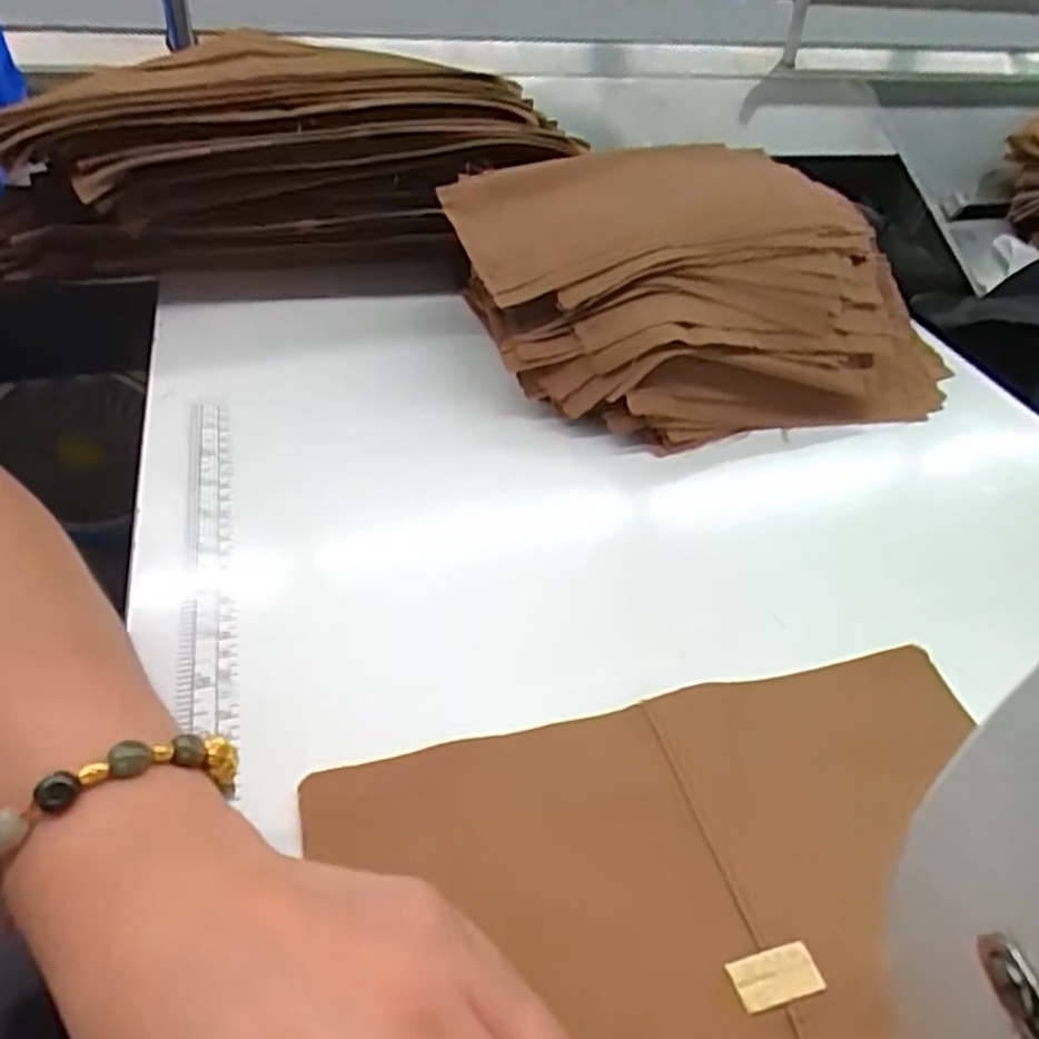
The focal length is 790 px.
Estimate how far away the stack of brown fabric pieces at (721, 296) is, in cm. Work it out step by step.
Opposite edges: (438, 189), (941, 402)
Real span: about 34.2 cm
Span in pixels = sqrt((941 - 438)^2 + (402 - 189)^2) = 546 px
Depth = focal length * real span / span in pixels = 790 * 34.2 / 546 = 49.5 cm
